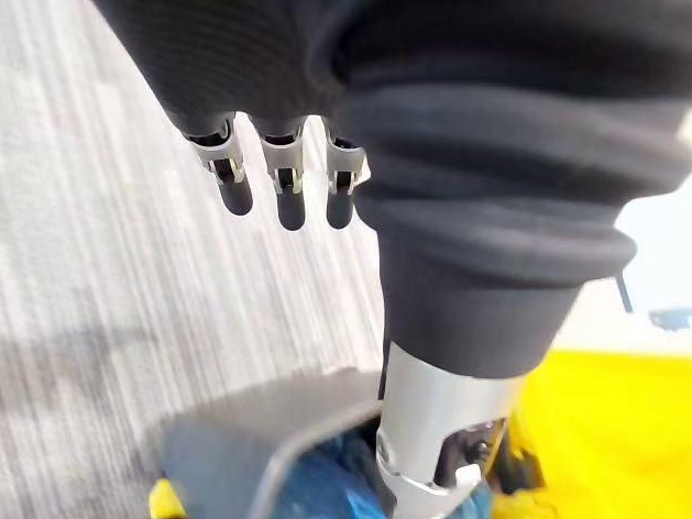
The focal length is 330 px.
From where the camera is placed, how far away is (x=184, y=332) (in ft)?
1.564

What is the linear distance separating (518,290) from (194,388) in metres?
0.486

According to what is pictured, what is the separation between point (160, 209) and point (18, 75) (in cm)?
23.1

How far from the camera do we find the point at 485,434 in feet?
0.384

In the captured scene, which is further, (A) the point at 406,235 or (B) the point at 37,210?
(B) the point at 37,210

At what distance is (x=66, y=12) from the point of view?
0.498m

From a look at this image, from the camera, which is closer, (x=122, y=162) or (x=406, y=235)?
(x=406, y=235)

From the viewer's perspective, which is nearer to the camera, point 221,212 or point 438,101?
point 438,101

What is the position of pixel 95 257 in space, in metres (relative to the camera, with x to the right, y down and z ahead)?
(-0.322, -0.002, 0.440)

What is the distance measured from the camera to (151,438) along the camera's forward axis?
1.380 feet

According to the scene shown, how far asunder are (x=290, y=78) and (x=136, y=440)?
19.44 inches

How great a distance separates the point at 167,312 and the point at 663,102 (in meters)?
0.523

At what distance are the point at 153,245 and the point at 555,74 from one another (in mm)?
525

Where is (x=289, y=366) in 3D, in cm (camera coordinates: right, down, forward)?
(-9.4, 18.1, 55.9)

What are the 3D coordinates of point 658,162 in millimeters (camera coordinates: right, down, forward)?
(67, -21, 70)

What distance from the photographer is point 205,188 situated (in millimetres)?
555

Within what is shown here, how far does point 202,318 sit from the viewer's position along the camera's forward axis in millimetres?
497

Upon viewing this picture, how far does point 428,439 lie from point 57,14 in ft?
2.335

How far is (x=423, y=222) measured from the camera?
0.075 m

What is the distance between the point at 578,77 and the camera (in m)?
0.064

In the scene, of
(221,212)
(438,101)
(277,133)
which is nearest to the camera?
(438,101)

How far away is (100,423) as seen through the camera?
0.397 meters

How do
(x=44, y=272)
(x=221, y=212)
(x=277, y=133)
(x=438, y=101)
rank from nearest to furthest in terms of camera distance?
(x=438, y=101) → (x=277, y=133) → (x=44, y=272) → (x=221, y=212)
